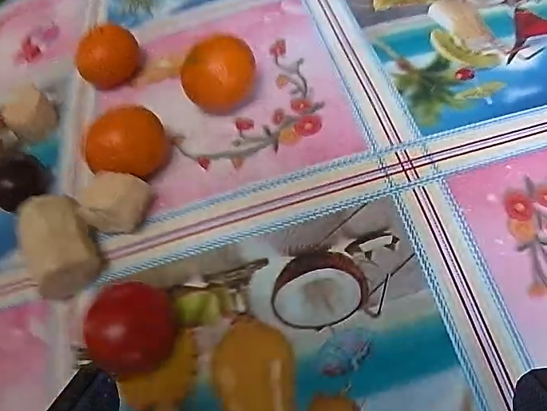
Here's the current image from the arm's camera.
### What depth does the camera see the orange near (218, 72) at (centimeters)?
approximately 20.1 centimetres

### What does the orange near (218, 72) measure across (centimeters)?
approximately 3.5 centimetres

